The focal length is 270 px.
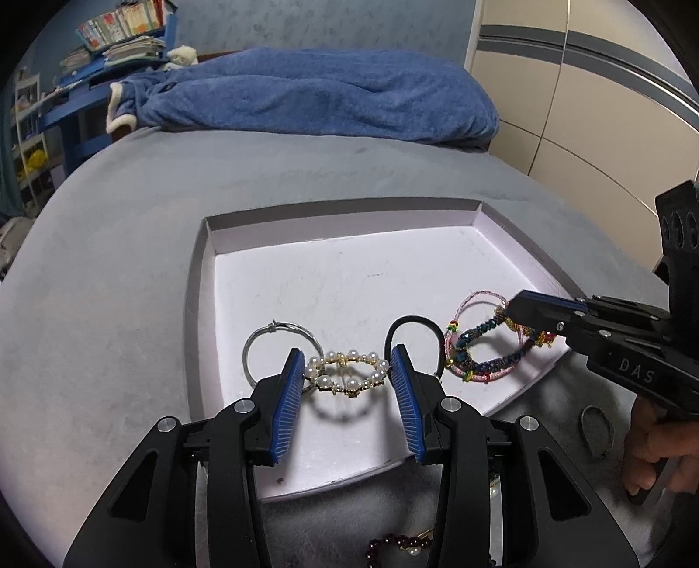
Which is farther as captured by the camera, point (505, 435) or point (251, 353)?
point (251, 353)

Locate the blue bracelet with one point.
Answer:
(489, 350)

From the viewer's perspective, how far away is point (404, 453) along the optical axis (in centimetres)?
11.3

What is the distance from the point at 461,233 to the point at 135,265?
33.3cm

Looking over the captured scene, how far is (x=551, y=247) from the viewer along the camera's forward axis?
331 mm

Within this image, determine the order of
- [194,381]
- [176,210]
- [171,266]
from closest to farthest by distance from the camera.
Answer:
[194,381] < [171,266] < [176,210]

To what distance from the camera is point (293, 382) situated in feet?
0.321

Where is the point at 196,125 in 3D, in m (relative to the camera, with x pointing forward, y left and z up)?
(0.608, 0.463, 0.494)

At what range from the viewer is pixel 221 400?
11.7 cm

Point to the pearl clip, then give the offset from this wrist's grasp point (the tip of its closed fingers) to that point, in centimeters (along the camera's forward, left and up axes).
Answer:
[347,372], offset (1.1, 0.1, -1.0)

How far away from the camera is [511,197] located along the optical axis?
48.8cm

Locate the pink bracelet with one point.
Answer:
(481,302)

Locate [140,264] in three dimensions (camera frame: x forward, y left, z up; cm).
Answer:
(18.3, 18.4, 2.1)

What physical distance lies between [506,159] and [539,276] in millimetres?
1570

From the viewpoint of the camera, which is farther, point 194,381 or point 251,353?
point 251,353

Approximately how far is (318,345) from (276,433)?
0.275 feet

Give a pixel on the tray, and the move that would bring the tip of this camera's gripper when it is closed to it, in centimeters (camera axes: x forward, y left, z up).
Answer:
(199, 306), offset (0.5, 8.5, 2.5)

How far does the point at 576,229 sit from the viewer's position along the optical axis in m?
0.442

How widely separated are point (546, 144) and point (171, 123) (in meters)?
1.703

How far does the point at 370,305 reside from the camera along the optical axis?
18.5cm

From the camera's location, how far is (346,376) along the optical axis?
0.139 metres
